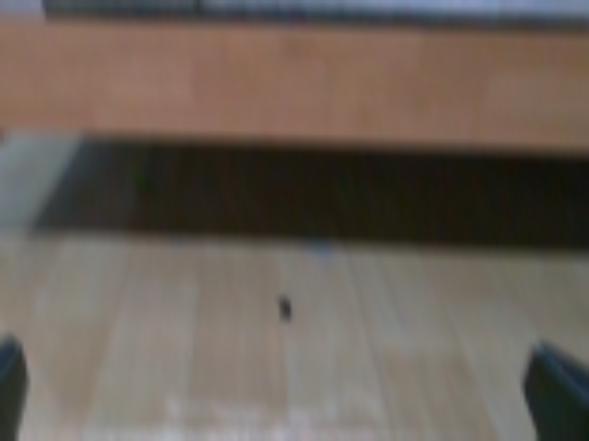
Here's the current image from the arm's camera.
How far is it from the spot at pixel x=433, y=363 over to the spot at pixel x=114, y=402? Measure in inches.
roughly 16.6 in
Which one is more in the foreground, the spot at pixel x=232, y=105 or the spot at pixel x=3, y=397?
the spot at pixel x=3, y=397
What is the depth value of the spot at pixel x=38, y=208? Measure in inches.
roughly 42.5 in
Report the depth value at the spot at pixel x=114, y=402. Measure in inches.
roughly 28.9 in
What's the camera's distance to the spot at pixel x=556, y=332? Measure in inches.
roughly 37.4 in
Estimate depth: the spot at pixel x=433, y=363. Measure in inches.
roughly 33.7 in
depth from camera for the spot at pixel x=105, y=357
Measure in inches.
roughly 31.4 in
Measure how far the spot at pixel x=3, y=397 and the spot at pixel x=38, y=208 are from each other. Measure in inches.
roughly 42.5 in
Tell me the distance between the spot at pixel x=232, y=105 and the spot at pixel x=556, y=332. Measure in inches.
roughly 22.5 in
